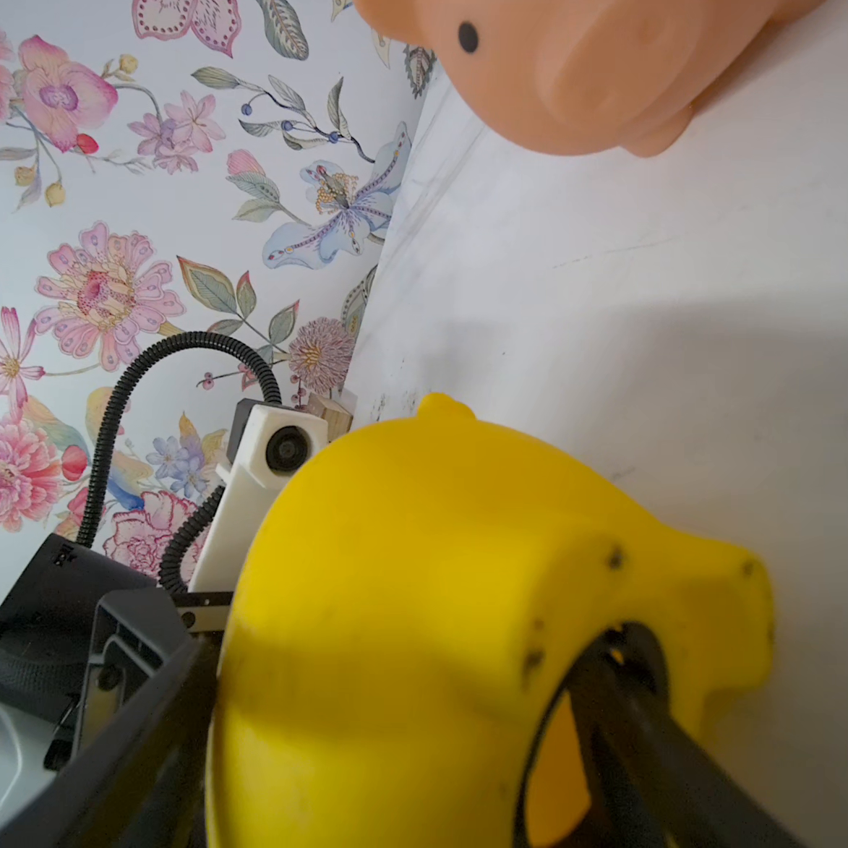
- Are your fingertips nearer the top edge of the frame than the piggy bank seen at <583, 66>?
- No.
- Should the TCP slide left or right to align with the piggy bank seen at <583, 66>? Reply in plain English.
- To center on the piggy bank seen at <583, 66>, the arm must translate right.
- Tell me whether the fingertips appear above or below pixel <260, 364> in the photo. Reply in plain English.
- The fingertips appear below pixel <260, 364> in the photo.
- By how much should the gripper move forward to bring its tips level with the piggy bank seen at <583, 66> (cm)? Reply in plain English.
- The forward offset of the piggy bank seen at <583, 66> from the gripper's fingertips along the tool axis is 7.3cm.
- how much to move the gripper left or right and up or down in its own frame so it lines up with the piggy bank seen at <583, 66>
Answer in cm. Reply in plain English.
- The in-plane displacement from the gripper axis to the piggy bank seen at <583, 66> amounts to 4.4cm to the right and 10.2cm up.
